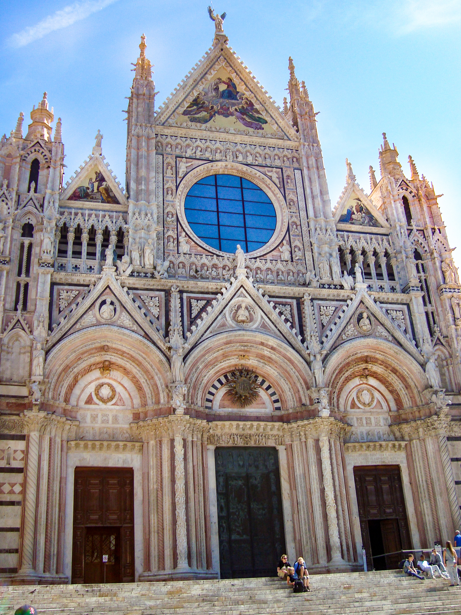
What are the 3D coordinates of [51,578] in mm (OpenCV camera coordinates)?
(-4552, 6889, 16875)

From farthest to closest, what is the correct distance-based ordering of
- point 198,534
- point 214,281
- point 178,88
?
point 178,88
point 214,281
point 198,534

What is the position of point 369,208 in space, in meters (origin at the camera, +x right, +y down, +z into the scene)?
(5.38, -3.84, 25.75)

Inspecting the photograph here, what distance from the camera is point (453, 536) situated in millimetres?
20062

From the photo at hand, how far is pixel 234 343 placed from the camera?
21.2 meters

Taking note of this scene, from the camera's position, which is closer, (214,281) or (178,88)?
(214,281)

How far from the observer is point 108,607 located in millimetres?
13109

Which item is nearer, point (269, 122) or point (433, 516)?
point (433, 516)

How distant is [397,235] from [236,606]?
15628mm

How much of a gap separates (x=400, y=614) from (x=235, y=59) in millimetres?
21487

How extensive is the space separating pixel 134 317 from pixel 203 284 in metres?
2.63

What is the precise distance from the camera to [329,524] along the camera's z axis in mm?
19156

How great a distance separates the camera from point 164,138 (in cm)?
2477

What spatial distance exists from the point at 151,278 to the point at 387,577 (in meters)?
11.1

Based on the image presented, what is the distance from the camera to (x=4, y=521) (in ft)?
56.6

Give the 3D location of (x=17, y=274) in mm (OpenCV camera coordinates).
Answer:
(-6591, -1013, 20484)

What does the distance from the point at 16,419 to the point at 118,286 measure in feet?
16.8

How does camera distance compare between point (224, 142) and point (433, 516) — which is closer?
point (433, 516)

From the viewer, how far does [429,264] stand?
2481cm

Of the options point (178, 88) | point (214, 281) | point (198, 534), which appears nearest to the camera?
point (198, 534)

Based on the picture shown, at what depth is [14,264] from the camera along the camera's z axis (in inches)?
811

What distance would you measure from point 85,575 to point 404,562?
8.63 metres

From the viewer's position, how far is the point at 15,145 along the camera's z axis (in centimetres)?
2239
